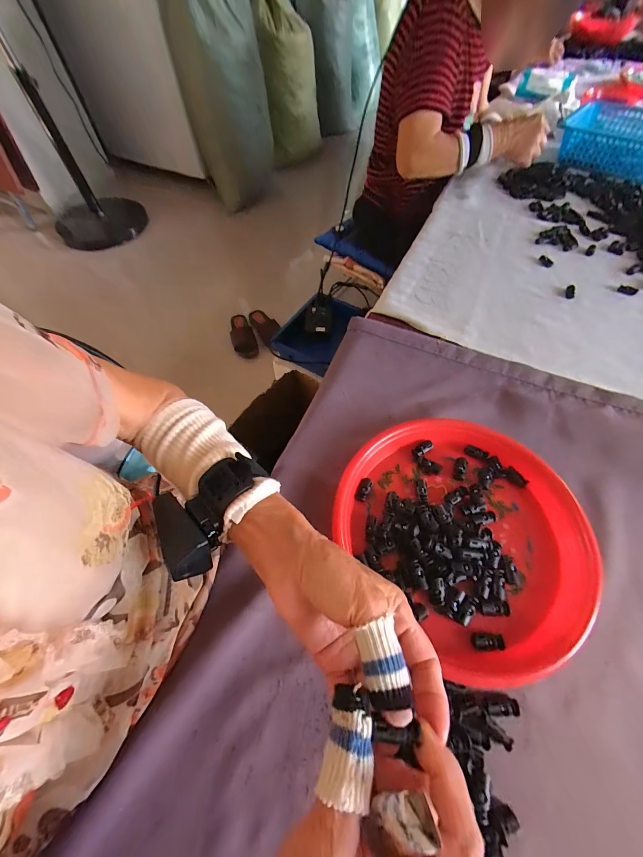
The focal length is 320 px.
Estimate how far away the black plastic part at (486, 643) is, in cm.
30.0
